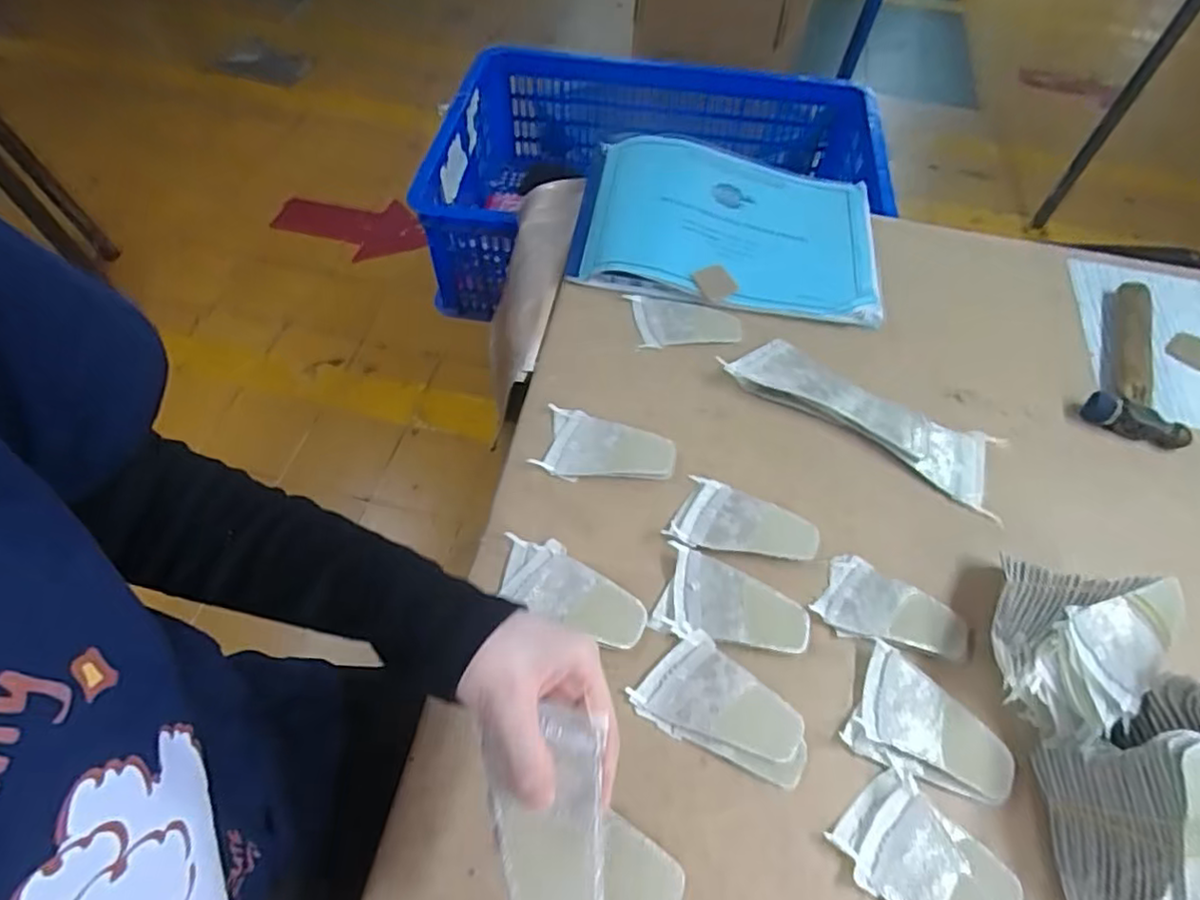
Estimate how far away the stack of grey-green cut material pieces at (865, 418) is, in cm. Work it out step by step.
Edges: (717, 359), (984, 493)
True span across the line of sight ~ 24.9 cm
Span in pixels = sqrt((984 - 717)**2 + (493 - 359)**2) = 299 px
Focal length ~ 650 px
Distance from the camera = focal length * true span / span in pixels = 650 * 24.9 / 299 = 54.1 cm
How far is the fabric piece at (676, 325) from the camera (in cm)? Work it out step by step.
Edges: (633, 320), (743, 335)
True span across the line of sight ~ 10.1 cm
Span in pixels = sqrt((743 - 633)**2 + (335 - 320)**2) = 111 px
Distance from the camera = focal length * true span / span in pixels = 650 * 10.1 / 111 = 59.1 cm
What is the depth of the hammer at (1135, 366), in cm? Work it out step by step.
Edges: (1124, 282), (1173, 450)
True span across the line of sight ~ 15.6 cm
Span in pixels = sqrt((1173 - 1124)**2 + (450 - 282)**2) = 175 px
Distance from the camera = focal length * true span / span in pixels = 650 * 15.6 / 175 = 57.9 cm
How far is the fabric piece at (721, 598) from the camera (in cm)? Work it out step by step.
Edges: (660, 595), (811, 630)
True span across the line of sight ~ 10.5 cm
Span in pixels = sqrt((811 - 660)**2 + (630 - 595)**2) = 155 px
Distance from the camera = focal length * true span / span in pixels = 650 * 10.5 / 155 = 44.0 cm
